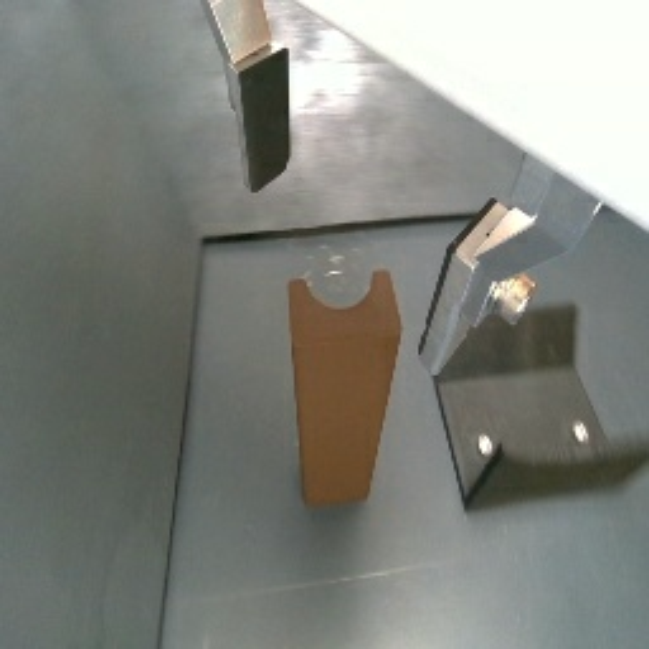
In this image, the depth of the surface at (617, 297) is roughly 37.3 cm.
Subtracting the depth of the surface at (449, 462) from that of the surface at (439, 234) gives 11.4 cm.
The surface at (84, 166) appears at a camera distance of 31.6 cm.
